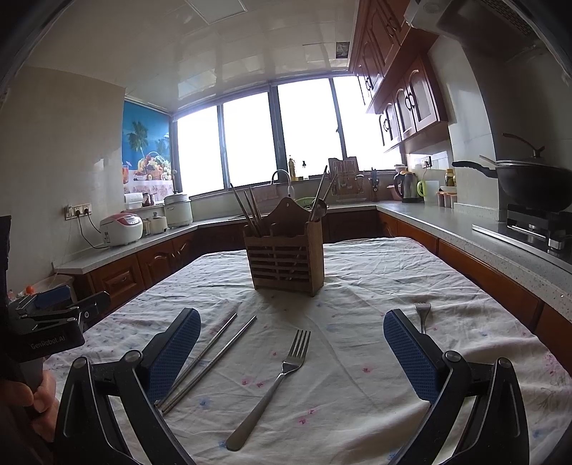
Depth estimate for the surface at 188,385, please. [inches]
About 7.8 inches
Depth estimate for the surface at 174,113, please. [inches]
About 86.4 inches
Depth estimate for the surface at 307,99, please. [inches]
About 79.8 inches
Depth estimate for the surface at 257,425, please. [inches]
About 5.9 inches
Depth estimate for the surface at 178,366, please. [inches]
About 2.9 inches
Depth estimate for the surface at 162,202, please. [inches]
About 83.8 inches
